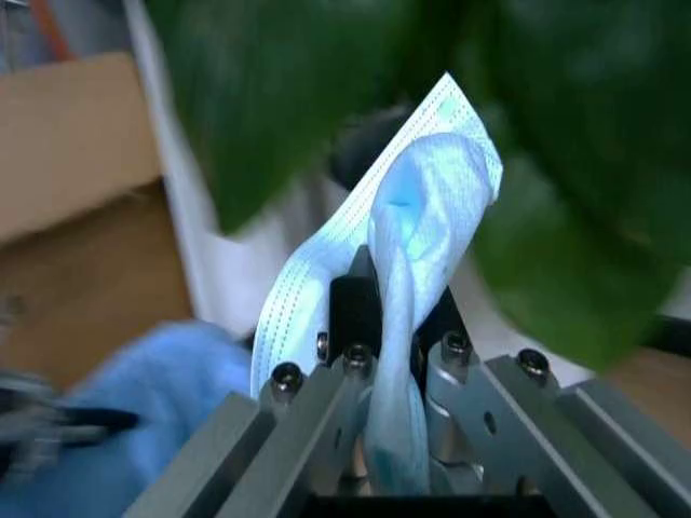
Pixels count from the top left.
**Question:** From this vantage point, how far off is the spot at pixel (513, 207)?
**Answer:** 27.1 centimeters

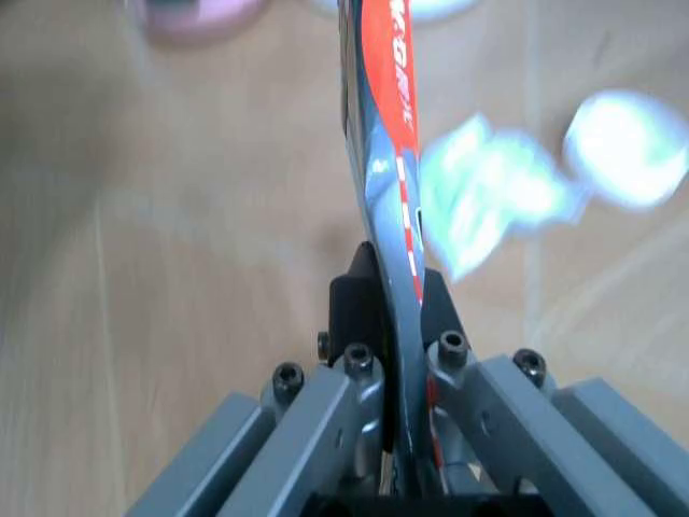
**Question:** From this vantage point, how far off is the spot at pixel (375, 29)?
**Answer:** 10.1 centimeters

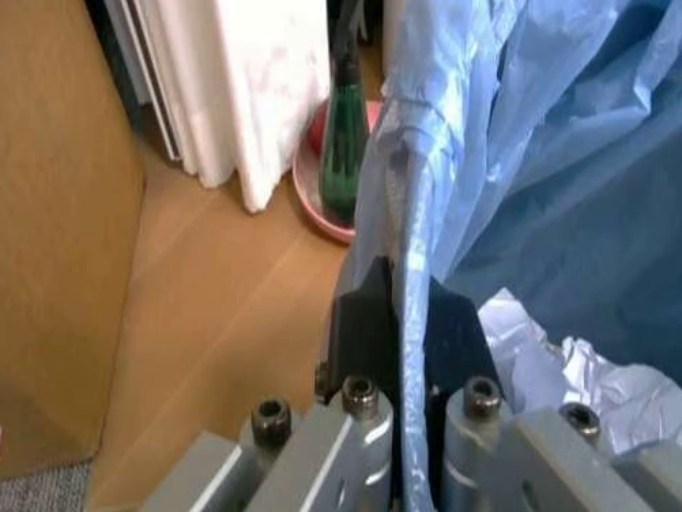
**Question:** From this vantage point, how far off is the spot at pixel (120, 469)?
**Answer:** 49.9 centimeters

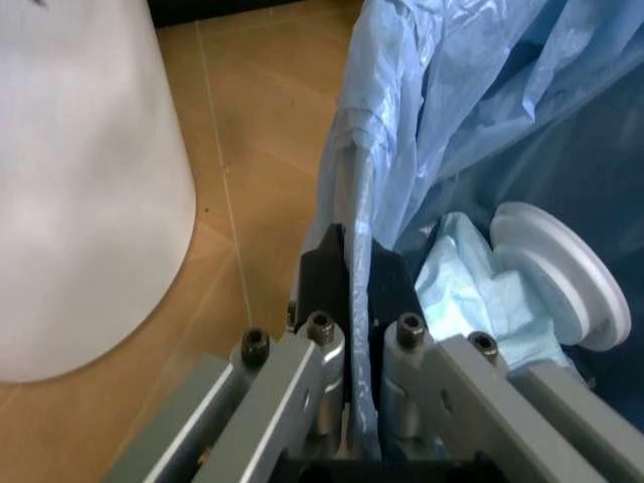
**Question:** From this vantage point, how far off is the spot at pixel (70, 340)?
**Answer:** 42.5 centimeters

